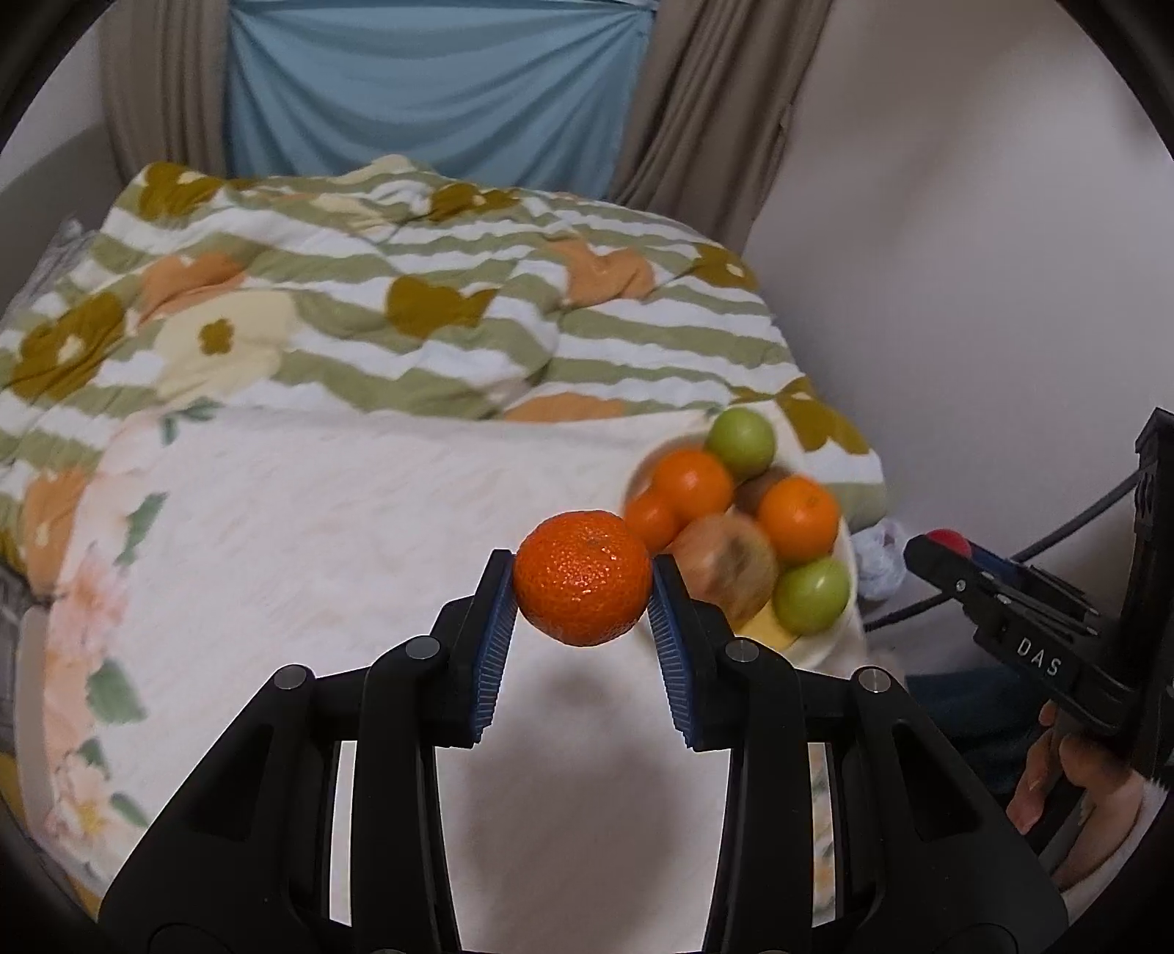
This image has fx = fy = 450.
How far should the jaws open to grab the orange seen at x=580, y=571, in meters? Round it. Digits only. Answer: 0.03
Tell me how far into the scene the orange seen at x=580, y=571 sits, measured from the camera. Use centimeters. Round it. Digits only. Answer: 10
